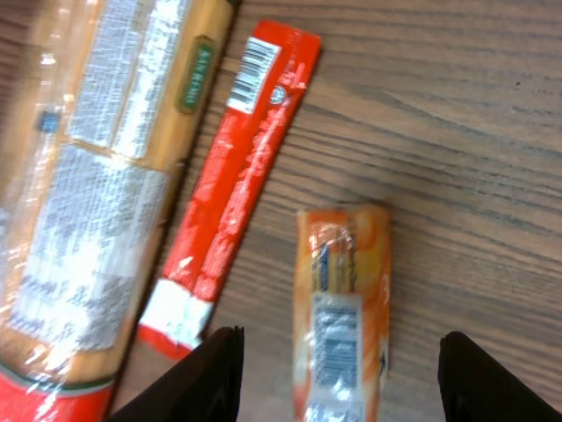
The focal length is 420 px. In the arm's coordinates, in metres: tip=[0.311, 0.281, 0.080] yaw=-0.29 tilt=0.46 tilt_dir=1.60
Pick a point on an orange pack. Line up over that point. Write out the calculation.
Orange pack: at (343, 245)
Going straight down, the gripper lands at: (360, 314)
Gap right in the image ≈ -0.005 m
Gap up in the image ≈ 0.021 m
Image right, in the arm's axes = (cos(yaw), sin(yaw)) = (cos(-0.29), sin(-0.29)) = (0.958, -0.286)
Image up, in the arm's axes = (-sin(yaw), cos(yaw)) = (0.286, 0.958)
Move = gap right × image right + gap up × image up = -0.005 × (0.958, -0.286) + 0.021 × (0.286, 0.958) = (0.001, 0.022) m
Target = tip + move = (0.311, 0.281) + (0.001, 0.022) = (0.312, 0.303) m
Distance to move = √(0.001² + 0.022²) = 0.022 m
Already lined up (within 0.02 m)? 0.022 ≥ 0.02, so no
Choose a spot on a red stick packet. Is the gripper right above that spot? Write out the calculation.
Red stick packet: at (280, 54)
Going straight down, the gripper lands at: (360, 314)
Gap right in the image ≈ -0.041 m
Gap up in the image ≈ 0.097 m
Image right, in the arm's axes = (cos(yaw), sin(yaw)) = (cos(-0.29), sin(-0.29)) = (0.958, -0.286)
Image up, in the arm's axes = (-sin(yaw), cos(yaw)) = (0.286, 0.958)
Move = gap right × image right + gap up × image up = -0.041 × (0.958, -0.286) + 0.097 × (0.286, 0.958) = (-0.012, 0.105) m
Target = tip + move = (0.311, 0.281) + (-0.012, 0.105) = (0.299, 0.386) m
Distance to move = √((-0.012)² + 0.105²) = 0.106 m
Lined up (within 0.02 m)? 0.106 ≥ 0.02, so no
